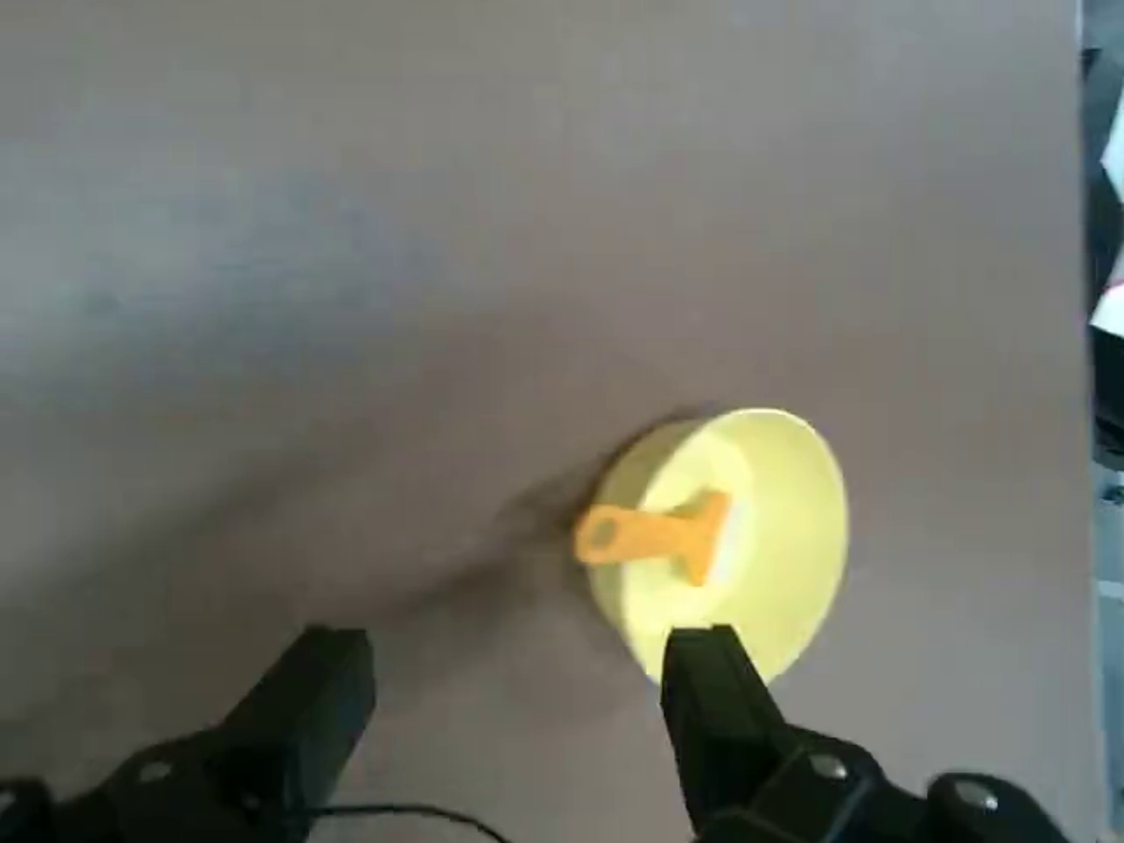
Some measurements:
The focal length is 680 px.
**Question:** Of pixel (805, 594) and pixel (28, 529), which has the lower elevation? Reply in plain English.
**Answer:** Of pixel (805, 594) and pixel (28, 529), pixel (28, 529) is lower.

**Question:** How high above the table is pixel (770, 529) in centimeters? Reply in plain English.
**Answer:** Relative to the table, the height of pixel (770, 529) is 1.8 centimetres.

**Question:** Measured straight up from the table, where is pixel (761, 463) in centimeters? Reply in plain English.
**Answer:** Pixel (761, 463) is 2.0 centimetres above the table.

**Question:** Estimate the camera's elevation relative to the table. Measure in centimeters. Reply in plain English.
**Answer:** The camera is 23.1 centimetres above the table.

